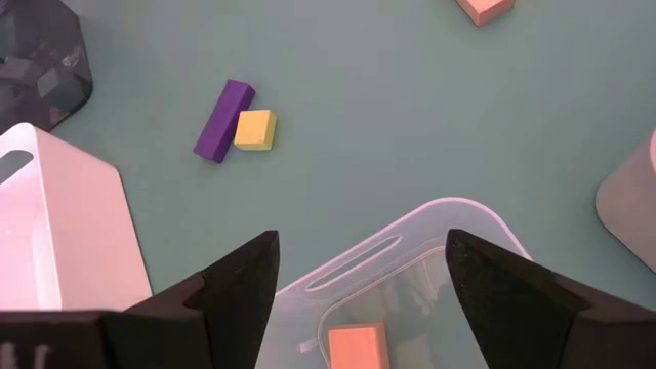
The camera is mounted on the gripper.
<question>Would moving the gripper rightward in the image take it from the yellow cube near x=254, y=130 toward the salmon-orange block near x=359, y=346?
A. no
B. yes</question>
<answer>B. yes</answer>
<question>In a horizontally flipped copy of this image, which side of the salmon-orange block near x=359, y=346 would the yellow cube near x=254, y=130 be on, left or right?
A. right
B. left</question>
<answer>A. right</answer>
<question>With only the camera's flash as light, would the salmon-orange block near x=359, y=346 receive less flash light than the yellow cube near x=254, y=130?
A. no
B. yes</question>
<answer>A. no</answer>
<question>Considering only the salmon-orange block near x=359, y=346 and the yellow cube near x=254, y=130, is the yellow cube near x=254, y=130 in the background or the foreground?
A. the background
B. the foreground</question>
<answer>A. the background</answer>
